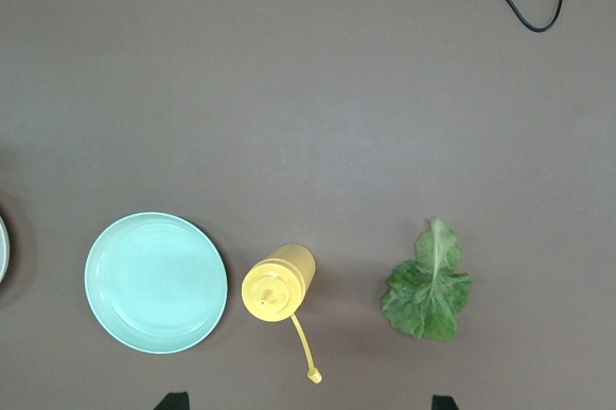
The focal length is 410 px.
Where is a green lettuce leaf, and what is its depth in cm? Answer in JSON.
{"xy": [425, 297], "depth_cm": 56.4}
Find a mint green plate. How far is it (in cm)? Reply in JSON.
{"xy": [156, 285], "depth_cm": 57.8}
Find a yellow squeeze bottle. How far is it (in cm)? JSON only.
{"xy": [277, 283], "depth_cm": 40.5}
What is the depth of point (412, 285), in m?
0.565
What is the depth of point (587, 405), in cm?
59.4
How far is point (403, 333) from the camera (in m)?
0.586
